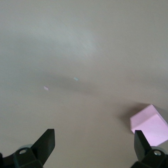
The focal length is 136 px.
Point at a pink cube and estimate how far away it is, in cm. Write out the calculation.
Location: (151, 124)
Edge pixels: (139, 112), (160, 143)
Size in the image = √((160 - 139)² + (143 - 112)²) = 37 px
Actual size ≈ 8.0 cm
Distance = focal length × actual size / size in the image = 136 × 8.0 / 37 = 29.4 cm
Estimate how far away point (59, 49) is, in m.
0.339
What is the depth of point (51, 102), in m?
0.371
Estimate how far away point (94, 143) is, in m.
0.375
